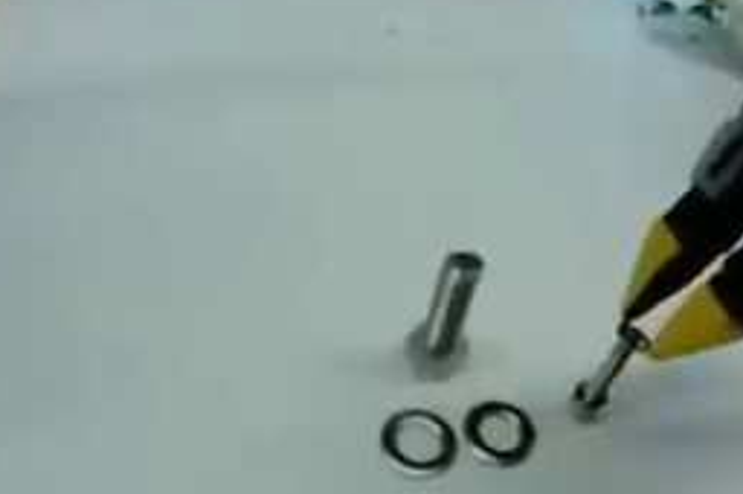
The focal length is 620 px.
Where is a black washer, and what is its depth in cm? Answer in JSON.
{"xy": [401, 419], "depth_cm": 29.6}
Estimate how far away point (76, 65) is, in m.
0.48
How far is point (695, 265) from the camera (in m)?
0.26
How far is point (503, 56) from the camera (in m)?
0.62
